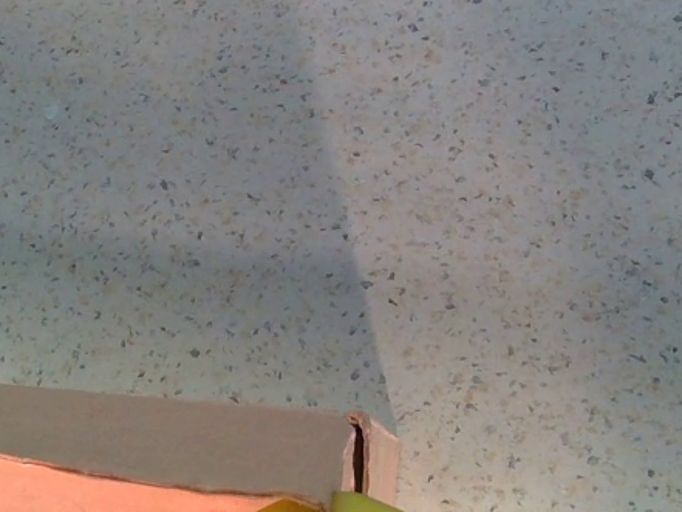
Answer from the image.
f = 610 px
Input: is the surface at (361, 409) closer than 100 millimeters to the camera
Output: No.
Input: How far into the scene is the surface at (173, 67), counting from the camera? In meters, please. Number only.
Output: 0.28
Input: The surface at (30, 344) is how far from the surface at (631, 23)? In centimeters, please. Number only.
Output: 27
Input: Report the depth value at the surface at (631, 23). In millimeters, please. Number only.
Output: 248
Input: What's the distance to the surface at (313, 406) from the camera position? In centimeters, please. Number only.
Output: 22
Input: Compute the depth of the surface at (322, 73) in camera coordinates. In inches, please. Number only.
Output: 10
